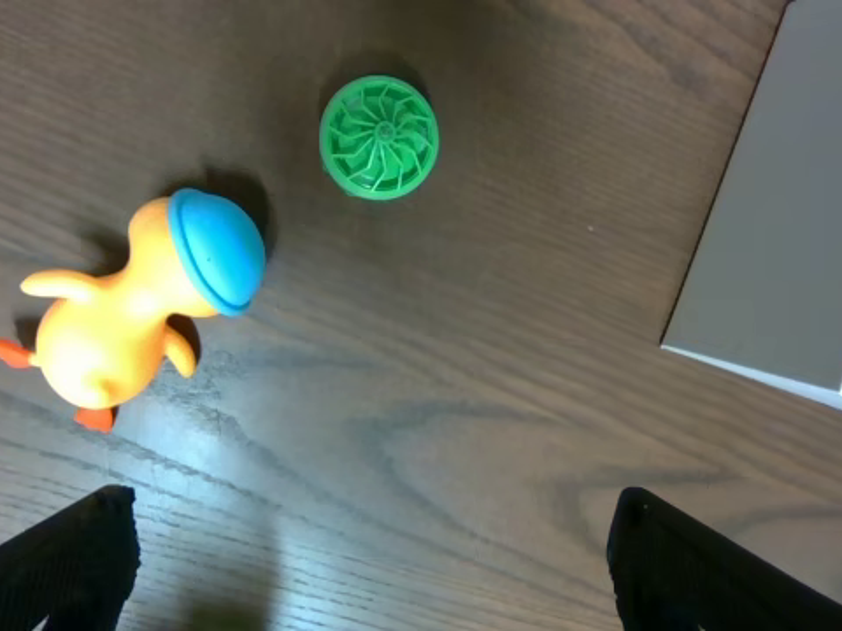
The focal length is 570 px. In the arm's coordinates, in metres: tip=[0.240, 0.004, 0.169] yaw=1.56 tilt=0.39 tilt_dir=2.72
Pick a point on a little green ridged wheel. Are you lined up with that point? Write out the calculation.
Little green ridged wheel: at (379, 134)
Spot straight below the gripper: (301, 349)
Gap right in the picture ≈ 0.031 m
Gap up in the picture ≈ 0.095 m
Picture right, in the arm's axes = (cos(yaw), sin(yaw)) = (cos(1.56), sin(1.56)) = (0.011, 1.000)
Picture up, in the arm's axes = (-sin(yaw), cos(yaw)) = (-1.000, 0.011)
Move = gap right × picture right + gap up × picture up = 0.031 × (0.011, 1.000) + 0.095 × (-1.000, 0.011) = (-0.095, 0.032) m
Goal = tip + move = (0.240, 0.004) + (-0.095, 0.032) = (0.145, 0.036) m
Length of the move = √((-0.095)² + 0.032²) = 0.100 m
Lined up (within 0.02 m)? 0.100 ≥ 0.02, so no
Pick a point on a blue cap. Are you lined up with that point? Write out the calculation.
Blue cap: at (214, 233)
Spot straight below the gripper: (301, 349)
Gap right in the picture ≈ -0.036 m
Gap up in the picture ≈ 0.052 m
Picture right, in the arm's axes = (cos(yaw), sin(yaw)) = (cos(1.56), sin(1.56)) = (0.011, 1.000)
Picture up, in the arm's axes = (-sin(yaw), cos(yaw)) = (-1.000, 0.011)
Move = gap right × picture right + gap up × picture up = -0.036 × (0.011, 1.000) + 0.052 × (-1.000, 0.011) = (-0.052, -0.035) m
Goal = tip + move = (0.240, 0.004) + (-0.052, -0.035) = (0.188, -0.031) m
Length of the move = √((-0.052)² + (-0.035)²) = 0.063 m
Lined up (within 0.02 m)? 0.063 ≥ 0.02, so no
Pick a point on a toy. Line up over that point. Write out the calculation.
Toy: at (192, 274)
Spot straight below the gripper: (301, 349)
Gap right in the picture ≈ -0.043 m
Gap up in the picture ≈ 0.037 m
Picture right, in the arm's axes = (cos(yaw), sin(yaw)) = (cos(1.56), sin(1.56)) = (0.011, 1.000)
Picture up, in the arm's axes = (-sin(yaw), cos(yaw)) = (-1.000, 0.011)
Move = gap right × picture right + gap up × picture up = -0.043 × (0.011, 1.000) + 0.037 × (-1.000, 0.011) = (-0.037, -0.043) m
Goal = tip + move = (0.240, 0.004) + (-0.037, -0.043) = (0.203, -0.039) m
Length of the move = √((-0.037)² + (-0.043)²) = 0.057 m
Lined up already (within 0.02 m)? 0.057 ≥ 0.02, so no
